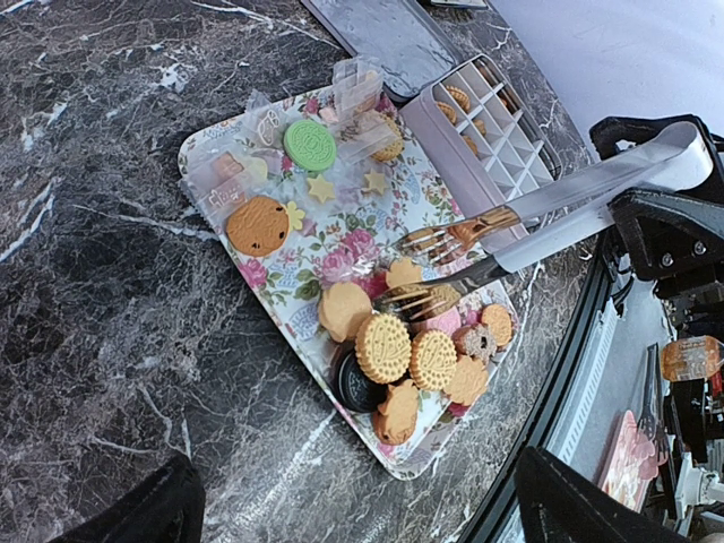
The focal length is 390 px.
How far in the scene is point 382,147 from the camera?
12.76 inches

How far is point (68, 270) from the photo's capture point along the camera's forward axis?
187 mm

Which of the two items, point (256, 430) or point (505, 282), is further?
point (505, 282)

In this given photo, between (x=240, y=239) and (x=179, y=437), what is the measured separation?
13.0 cm

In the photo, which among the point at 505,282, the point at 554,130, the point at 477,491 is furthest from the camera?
the point at 554,130

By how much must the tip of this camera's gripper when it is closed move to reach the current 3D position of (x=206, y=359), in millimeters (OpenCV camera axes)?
(-92, -1, 131)

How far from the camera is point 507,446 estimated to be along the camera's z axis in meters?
0.352

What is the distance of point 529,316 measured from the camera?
416 millimetres

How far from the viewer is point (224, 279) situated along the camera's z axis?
0.241 metres

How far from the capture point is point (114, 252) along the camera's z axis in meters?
0.205

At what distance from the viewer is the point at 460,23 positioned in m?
0.517

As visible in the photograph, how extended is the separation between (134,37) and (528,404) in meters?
0.516

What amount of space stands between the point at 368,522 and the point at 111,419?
0.196 meters

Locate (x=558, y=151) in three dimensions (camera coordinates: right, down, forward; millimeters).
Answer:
(354, -210, 583)

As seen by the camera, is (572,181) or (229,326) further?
(229,326)

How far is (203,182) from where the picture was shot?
224mm

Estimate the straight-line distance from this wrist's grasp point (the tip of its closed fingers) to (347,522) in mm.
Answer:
199

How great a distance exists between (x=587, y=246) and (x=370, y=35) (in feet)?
1.523

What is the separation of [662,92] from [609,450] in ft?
2.282

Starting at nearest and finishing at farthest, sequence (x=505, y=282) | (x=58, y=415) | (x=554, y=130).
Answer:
(x=58, y=415), (x=505, y=282), (x=554, y=130)

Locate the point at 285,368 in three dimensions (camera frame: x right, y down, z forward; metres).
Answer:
(-0.044, 0.063, 0.250)

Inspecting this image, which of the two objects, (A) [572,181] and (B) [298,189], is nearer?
(A) [572,181]

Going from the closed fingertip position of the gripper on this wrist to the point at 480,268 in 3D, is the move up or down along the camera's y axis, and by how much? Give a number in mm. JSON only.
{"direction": "up", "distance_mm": 57}

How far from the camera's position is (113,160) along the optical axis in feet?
0.702

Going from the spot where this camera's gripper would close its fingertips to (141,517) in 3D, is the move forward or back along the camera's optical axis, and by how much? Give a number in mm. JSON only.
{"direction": "back", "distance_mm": 31}

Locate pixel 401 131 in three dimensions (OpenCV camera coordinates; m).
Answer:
(0.046, -0.133, 0.348)

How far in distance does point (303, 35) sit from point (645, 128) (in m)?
0.310
